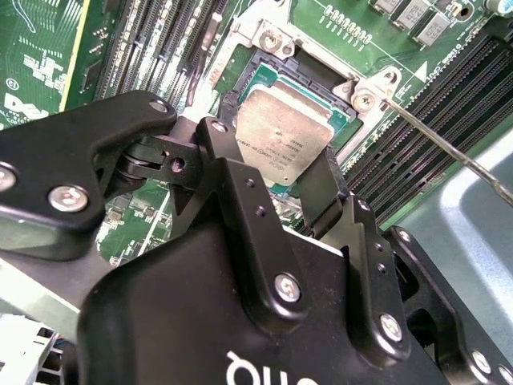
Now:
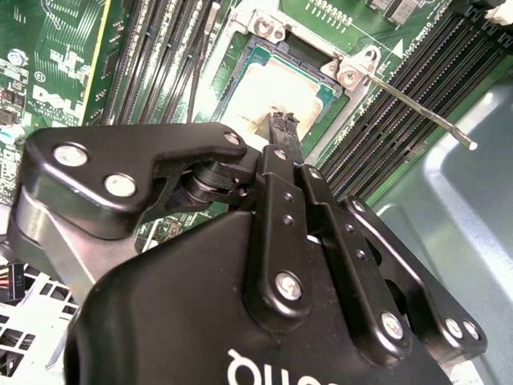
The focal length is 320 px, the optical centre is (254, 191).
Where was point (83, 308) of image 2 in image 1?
on the gripper
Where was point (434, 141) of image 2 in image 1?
[453, 173]
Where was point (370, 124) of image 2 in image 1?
[384, 152]
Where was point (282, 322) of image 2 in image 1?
on the gripper
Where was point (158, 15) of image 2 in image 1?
[148, 22]
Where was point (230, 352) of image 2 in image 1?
on the gripper
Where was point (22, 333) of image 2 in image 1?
out of view
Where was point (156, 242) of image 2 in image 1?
hidden
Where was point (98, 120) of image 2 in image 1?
hidden
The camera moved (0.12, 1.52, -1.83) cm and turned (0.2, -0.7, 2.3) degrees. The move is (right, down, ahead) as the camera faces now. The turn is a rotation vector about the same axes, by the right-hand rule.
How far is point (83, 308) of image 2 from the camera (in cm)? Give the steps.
Match in image 1: it moves with the camera, so can't triangulate
Depth by eye: about 5.7 cm
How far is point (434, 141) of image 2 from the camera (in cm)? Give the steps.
Match in image 1: (453, 173)
Lens distortion: small
With the camera's turn undone = (453, 173) rotated by (-0.2, 0.7, -2.3) degrees = (458, 166)
Shift in y = 166 - 141 = 25 px
Pixels from centre = 166 - 191 = -25 px
Depth = (focal length * move down - pixels from centre * move ahead) / shift = (320 * 1.52 - (-25) * (-1.83)) / 25 = (486.4 - 45.75) / 25 = 440.65 / 25 = 17.6 cm
